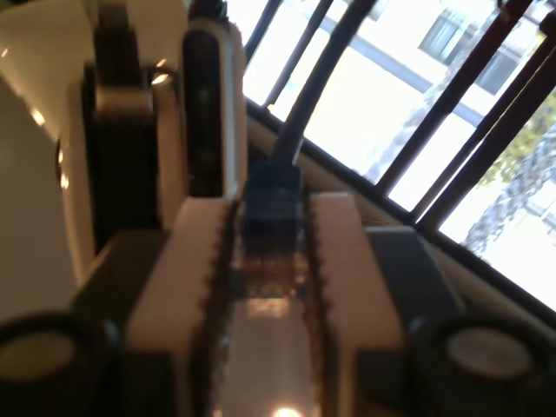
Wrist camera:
Depth-wise, the spot at x=342, y=360 or the spot at x=446, y=13: which comes first? Answer: the spot at x=342, y=360
Tell me how far into the scene the spot at x=441, y=240 sits, measured from the camera. Answer: 236 centimeters
How far are the spot at x=446, y=13 and the spot at x=354, y=315 from each other? Answer: 267 centimeters
Guess how far the spot at x=301, y=23 is from the lens. Answer: 266 centimeters
If I'm looking through this camera, how far away is the spot at x=360, y=191? Answer: 247 centimeters
